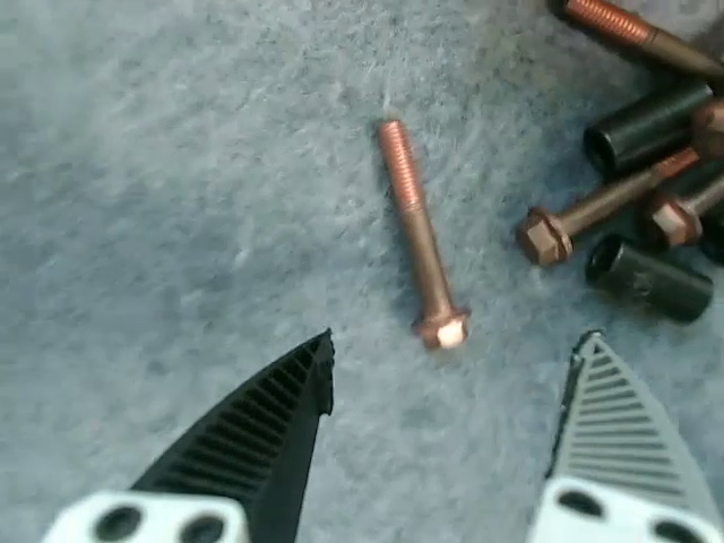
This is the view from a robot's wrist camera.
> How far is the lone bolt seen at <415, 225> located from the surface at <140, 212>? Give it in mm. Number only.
94
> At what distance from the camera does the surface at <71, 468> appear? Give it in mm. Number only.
184
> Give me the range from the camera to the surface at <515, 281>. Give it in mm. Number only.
175
